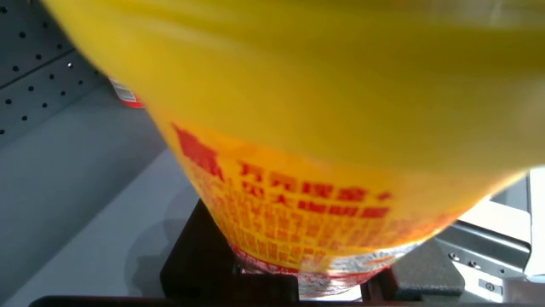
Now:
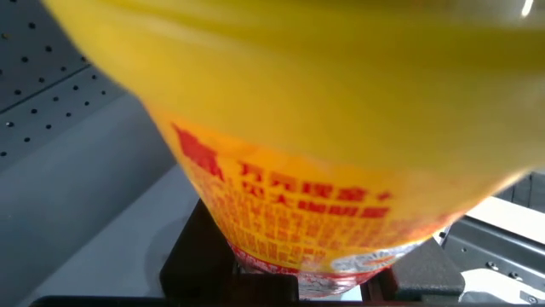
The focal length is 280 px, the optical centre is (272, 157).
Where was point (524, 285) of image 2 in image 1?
[483, 273]
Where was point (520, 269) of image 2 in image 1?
[479, 258]
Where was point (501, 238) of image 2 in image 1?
[464, 230]
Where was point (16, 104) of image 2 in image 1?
out of view
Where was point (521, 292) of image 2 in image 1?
[480, 280]
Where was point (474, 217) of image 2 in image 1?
hidden
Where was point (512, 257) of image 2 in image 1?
[472, 247]
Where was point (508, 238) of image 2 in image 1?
[468, 229]
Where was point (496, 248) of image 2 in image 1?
[458, 240]
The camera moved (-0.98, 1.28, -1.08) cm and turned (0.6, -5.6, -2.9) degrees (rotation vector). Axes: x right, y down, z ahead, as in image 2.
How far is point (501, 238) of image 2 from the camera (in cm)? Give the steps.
Same point in image 1: (464, 230)
Lens distortion: small
Without the rotation = (464, 230) rotated by (-0.6, 5.6, 2.9) degrees = (503, 250)
Shift in y = 250 - 238 = 12 px
Pixels from centre = 250 - 157 = 93 px
Depth = (focal length * move down - pixels from centre * move ahead) / shift = (280 * 1.28 - 93 * (-1.08)) / 12 = (358.4 - (-100.44)) / 12 = 458.84 / 12 = 38.2 cm
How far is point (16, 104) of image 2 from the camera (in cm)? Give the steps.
Same point in image 1: out of view, so can't triangulate
Estimated depth ≈ 29.7 cm
